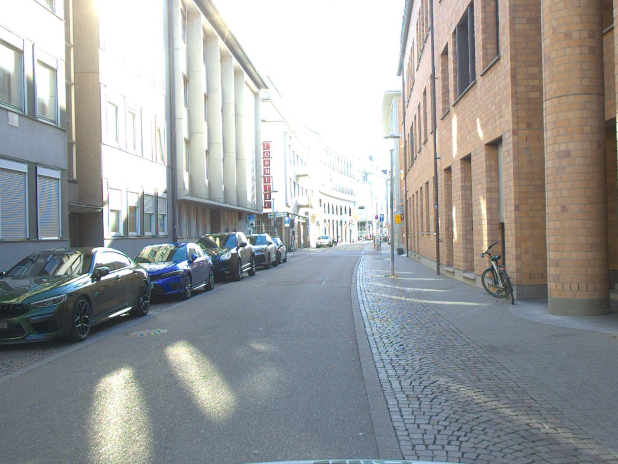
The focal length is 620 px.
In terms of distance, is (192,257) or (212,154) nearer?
(192,257)

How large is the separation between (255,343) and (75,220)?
1195 cm

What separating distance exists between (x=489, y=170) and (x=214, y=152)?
2051cm

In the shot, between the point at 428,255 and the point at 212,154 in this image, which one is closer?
the point at 428,255

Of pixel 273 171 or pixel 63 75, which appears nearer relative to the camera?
pixel 63 75

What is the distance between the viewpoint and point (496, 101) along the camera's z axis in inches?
563

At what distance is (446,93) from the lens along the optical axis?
21.2 metres

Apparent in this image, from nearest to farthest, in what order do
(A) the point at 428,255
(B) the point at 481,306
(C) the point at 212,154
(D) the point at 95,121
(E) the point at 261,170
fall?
1. (B) the point at 481,306
2. (D) the point at 95,121
3. (A) the point at 428,255
4. (C) the point at 212,154
5. (E) the point at 261,170

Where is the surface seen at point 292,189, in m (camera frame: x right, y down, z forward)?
(-1.62, -3.98, 61.46)

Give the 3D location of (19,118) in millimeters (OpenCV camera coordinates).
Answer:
(-6390, -2395, 14006)

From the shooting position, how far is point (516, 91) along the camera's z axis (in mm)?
13023

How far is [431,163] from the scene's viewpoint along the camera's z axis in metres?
24.8

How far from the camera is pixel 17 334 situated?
9225 mm

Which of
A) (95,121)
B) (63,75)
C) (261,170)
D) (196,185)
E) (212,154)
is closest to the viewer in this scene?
(63,75)

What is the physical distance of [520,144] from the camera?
512 inches

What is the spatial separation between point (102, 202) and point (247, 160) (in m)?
22.2

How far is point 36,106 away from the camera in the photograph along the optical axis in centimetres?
1485

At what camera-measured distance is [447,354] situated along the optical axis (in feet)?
25.3

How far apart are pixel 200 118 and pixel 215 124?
3.62m

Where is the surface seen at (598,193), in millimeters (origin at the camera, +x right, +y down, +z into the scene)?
(4855, -611, 10287)

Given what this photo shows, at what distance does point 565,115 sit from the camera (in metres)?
10.4

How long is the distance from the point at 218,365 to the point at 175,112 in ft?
66.5

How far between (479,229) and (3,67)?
12.0 meters
